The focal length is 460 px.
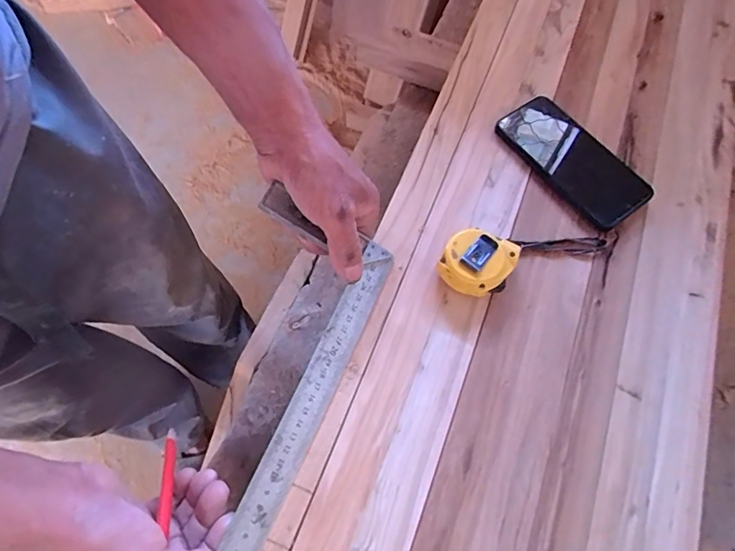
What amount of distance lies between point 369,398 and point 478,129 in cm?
30.8

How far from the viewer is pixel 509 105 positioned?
0.513m

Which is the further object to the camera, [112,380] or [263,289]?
[263,289]

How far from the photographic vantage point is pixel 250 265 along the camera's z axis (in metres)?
1.271

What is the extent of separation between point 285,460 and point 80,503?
12.8cm

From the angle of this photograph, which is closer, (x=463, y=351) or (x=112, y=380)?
(x=463, y=351)

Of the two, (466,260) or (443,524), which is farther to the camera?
(466,260)

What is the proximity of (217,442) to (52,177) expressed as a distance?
0.299 m

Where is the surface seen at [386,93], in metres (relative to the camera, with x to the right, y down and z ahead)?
(0.062, -0.603, 1.511)

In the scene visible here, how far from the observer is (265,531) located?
31.9cm

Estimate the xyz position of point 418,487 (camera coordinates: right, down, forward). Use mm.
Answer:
(38, 158, 339)

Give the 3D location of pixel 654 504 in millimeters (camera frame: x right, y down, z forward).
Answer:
(214, 171, 339)

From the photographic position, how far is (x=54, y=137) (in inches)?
15.27

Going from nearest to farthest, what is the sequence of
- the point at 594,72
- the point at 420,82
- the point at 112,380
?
the point at 594,72 < the point at 420,82 < the point at 112,380

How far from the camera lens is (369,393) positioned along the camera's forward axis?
0.364 metres

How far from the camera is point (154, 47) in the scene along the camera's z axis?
1.611m

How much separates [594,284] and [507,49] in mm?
314

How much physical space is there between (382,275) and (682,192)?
33.0 cm

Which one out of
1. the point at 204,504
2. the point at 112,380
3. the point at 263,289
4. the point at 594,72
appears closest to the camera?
the point at 204,504

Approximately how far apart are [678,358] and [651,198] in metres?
0.157

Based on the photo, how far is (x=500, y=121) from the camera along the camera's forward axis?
0.491m

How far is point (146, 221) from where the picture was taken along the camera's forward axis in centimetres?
53.9

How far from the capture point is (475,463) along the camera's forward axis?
34.6 cm
